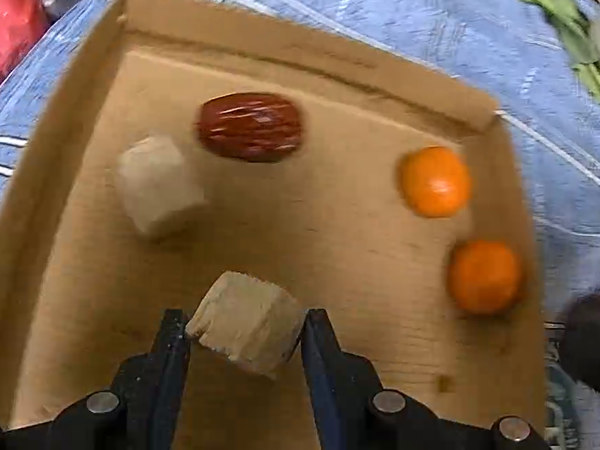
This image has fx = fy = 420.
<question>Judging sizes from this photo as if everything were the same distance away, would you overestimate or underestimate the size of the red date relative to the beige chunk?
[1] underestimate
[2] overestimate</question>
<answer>1</answer>
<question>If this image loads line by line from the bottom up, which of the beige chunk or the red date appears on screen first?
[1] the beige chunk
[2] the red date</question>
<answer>1</answer>
